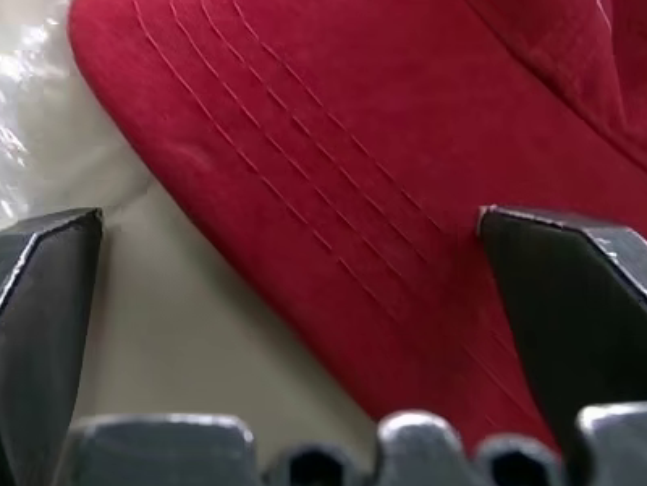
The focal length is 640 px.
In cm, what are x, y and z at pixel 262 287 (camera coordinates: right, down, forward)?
(-1.0, 0.7, 10.2)

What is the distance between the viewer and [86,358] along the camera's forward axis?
0.099m

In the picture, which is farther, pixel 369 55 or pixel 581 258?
pixel 369 55

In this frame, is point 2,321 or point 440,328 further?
point 440,328

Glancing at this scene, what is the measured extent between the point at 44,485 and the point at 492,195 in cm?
7.9

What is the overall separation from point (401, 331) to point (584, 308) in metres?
0.031

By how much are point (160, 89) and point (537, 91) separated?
6.5cm

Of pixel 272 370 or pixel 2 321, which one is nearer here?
pixel 2 321

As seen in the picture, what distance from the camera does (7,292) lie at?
0.064 metres

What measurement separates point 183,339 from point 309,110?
4.3cm

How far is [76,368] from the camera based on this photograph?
0.269 ft

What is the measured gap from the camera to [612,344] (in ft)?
0.244

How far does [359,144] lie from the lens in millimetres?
107

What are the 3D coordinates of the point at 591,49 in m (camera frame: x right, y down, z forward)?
(0.047, -0.034, 0.117)

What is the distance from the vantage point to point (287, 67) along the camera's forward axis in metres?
0.107

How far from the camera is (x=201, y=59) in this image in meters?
0.104

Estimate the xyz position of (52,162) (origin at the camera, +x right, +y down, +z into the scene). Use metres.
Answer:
(-0.045, -0.013, 0.102)

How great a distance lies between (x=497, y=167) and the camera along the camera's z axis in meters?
0.110

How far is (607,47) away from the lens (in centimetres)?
11.9

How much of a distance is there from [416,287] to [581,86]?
0.048m
